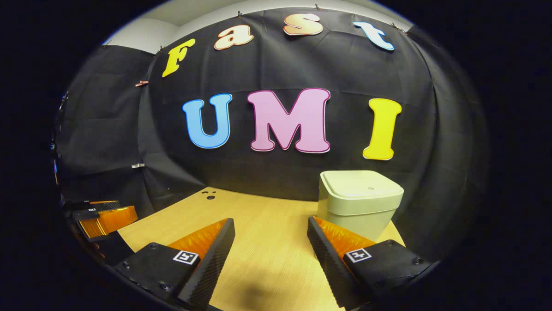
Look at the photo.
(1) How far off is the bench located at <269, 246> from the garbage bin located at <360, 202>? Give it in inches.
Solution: ~14.6 in
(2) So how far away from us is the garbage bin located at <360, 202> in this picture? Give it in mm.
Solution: It's roughly 265 mm from the lens.
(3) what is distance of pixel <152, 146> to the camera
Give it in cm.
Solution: 65.7 cm.
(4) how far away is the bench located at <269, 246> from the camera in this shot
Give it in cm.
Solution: 44.1 cm from the camera.
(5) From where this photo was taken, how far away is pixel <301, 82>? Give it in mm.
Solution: Depth: 539 mm.
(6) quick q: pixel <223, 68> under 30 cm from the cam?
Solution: No
